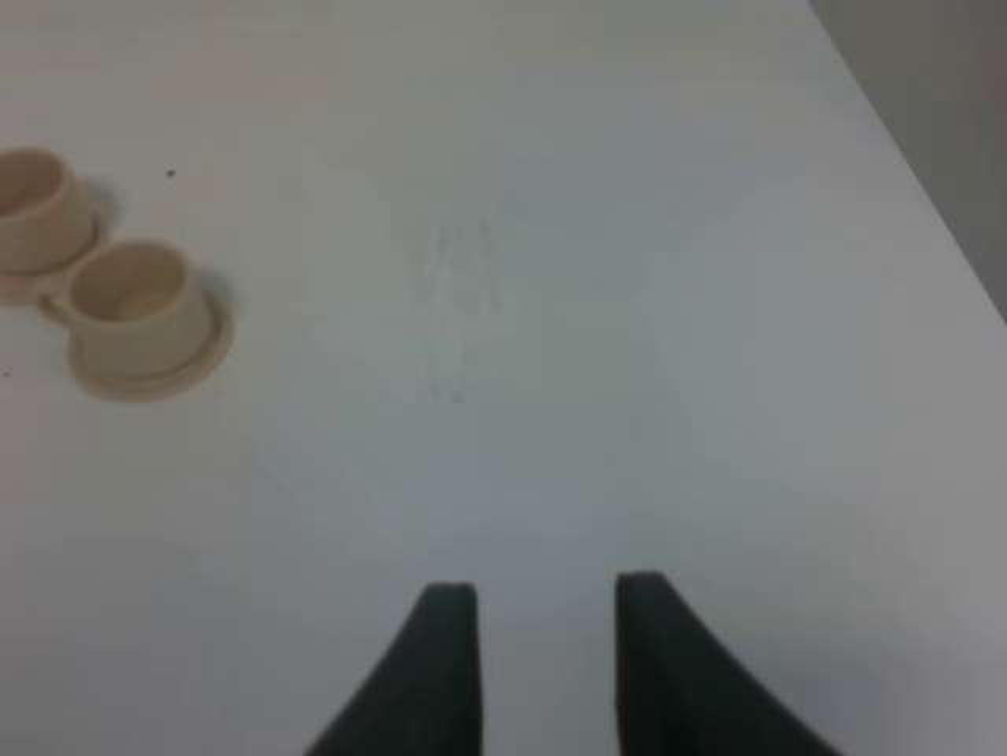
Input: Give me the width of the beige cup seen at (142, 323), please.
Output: My estimate is 6.9 cm.
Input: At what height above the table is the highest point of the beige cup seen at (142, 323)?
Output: It reaches 4.4 cm.
